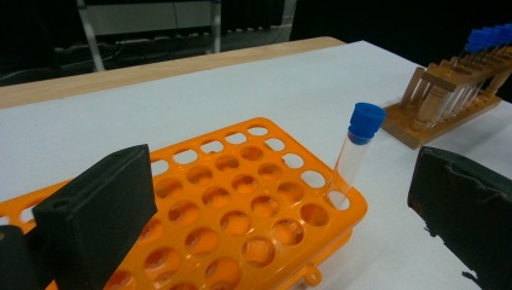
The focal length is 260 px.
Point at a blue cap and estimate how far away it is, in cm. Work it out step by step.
Location: (368, 115)
Edges: (360, 137), (372, 104)
Span in pixels = √((372 − 360)² + (137 − 104)²) = 35 px
Physical span ≈ 1.9 cm
Depth = focal length × physical span ÷ span in pixels = 260 × 1.9 ÷ 35 = 14.1 cm
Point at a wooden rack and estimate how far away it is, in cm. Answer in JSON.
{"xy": [432, 110], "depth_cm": 29.7}
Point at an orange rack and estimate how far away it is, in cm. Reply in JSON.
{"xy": [242, 232], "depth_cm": 15.7}
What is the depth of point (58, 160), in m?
0.240
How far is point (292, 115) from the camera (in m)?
0.339
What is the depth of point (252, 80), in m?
0.400
